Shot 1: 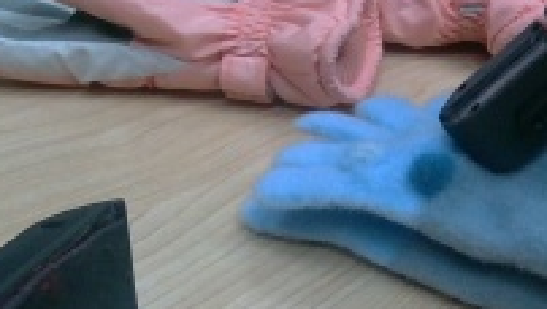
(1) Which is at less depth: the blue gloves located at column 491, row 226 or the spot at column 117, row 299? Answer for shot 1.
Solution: The spot at column 117, row 299
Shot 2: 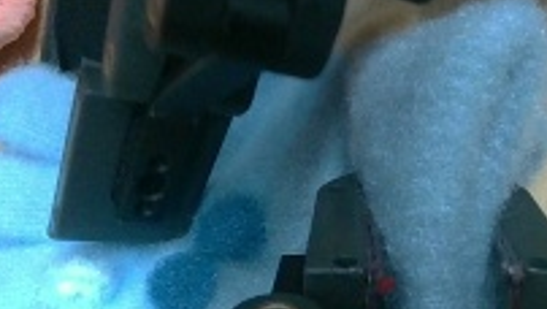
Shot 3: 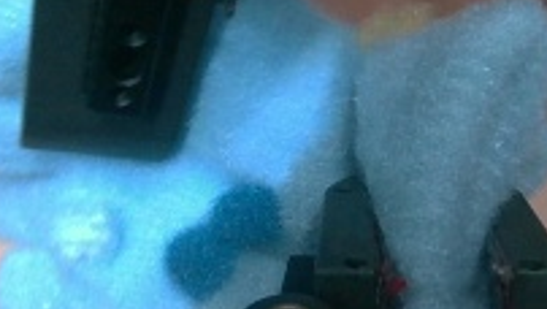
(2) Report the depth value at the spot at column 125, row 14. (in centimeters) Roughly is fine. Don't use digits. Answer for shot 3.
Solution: Seven centimetres
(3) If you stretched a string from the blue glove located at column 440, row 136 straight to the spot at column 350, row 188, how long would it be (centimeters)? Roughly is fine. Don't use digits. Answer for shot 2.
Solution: Two centimetres
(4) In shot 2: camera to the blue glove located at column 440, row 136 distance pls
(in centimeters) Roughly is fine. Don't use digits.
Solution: Eight centimetres
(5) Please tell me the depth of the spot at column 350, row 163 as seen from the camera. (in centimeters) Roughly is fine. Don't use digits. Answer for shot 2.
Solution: Ten centimetres
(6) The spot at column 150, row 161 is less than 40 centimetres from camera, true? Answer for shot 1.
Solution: Yes
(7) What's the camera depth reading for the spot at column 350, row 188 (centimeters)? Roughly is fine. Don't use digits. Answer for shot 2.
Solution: Nine centimetres
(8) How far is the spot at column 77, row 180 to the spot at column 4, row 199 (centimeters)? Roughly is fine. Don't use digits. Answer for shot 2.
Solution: Three centimetres
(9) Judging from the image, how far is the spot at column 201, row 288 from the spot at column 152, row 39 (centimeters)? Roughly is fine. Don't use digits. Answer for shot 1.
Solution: Fourteen centimetres
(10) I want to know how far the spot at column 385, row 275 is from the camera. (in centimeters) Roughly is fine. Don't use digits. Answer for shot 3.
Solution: Eight centimetres
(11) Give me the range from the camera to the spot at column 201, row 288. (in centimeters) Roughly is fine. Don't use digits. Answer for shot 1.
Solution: Eighteen centimetres
